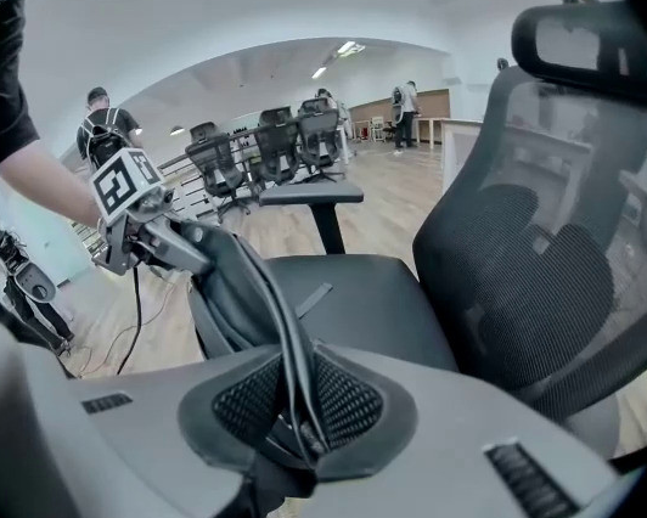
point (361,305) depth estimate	39.6 cm
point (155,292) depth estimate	120.5 cm
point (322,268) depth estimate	47.0 cm
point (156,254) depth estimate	18.2 cm
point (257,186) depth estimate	235.1 cm
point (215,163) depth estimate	171.5 cm
